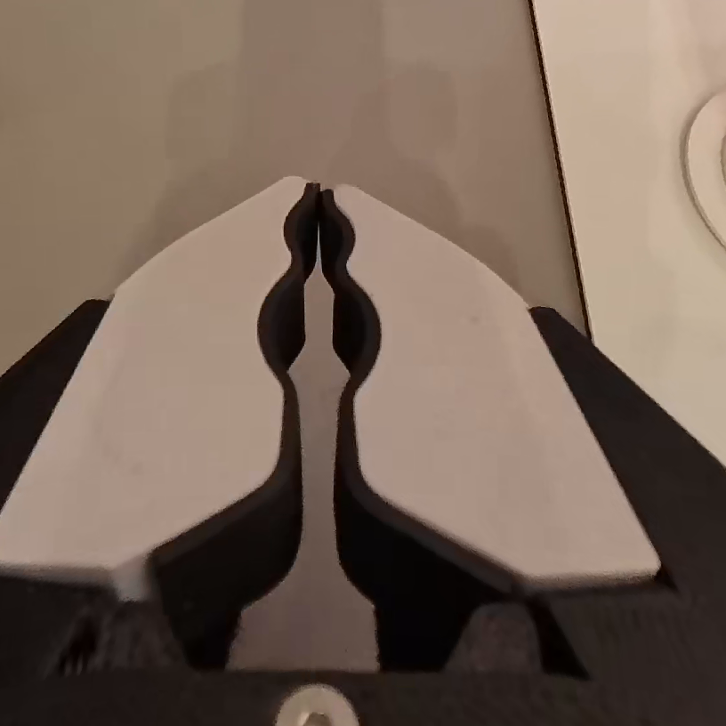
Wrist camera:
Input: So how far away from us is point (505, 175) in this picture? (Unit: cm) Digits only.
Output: 23.3
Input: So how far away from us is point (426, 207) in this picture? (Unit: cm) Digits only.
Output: 22.5
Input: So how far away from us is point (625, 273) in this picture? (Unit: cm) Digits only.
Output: 22.9
